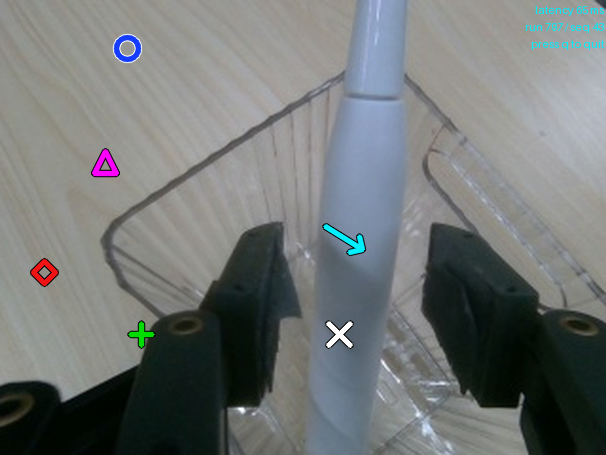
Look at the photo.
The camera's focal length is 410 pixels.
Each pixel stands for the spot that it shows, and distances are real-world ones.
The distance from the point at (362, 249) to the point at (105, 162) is 17.6 cm.
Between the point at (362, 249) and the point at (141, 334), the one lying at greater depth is the point at (141, 334).
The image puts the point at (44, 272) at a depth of 20.9 cm.
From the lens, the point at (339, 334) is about 11.4 cm away.
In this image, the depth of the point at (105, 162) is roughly 23.0 cm.
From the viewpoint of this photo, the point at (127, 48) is 25.6 cm away.
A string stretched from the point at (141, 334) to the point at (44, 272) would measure 6.0 cm.
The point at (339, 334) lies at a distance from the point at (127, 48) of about 23.2 cm.
